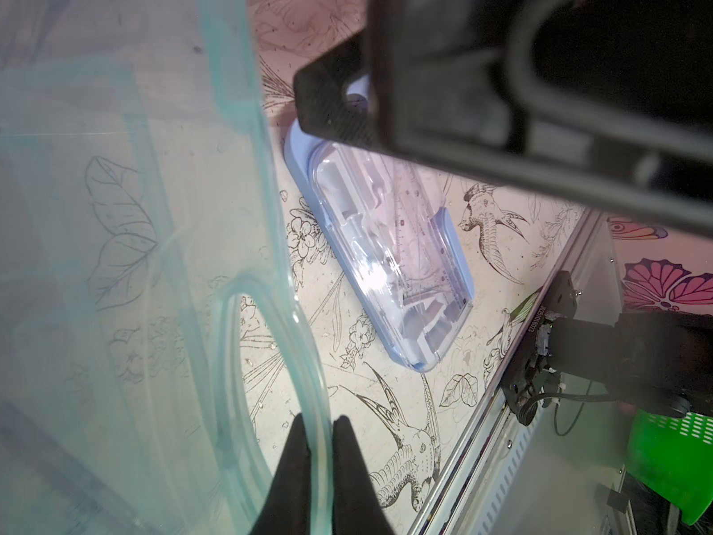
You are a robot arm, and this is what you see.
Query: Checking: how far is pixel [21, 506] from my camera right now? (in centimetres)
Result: 11.2
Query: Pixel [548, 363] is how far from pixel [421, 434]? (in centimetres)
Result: 21.6
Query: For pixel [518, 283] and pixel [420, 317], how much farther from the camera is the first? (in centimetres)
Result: 15.5
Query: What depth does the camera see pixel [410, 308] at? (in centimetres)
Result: 22.6
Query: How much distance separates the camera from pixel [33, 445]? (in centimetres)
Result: 11.3
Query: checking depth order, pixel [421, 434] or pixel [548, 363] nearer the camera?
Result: pixel [421, 434]
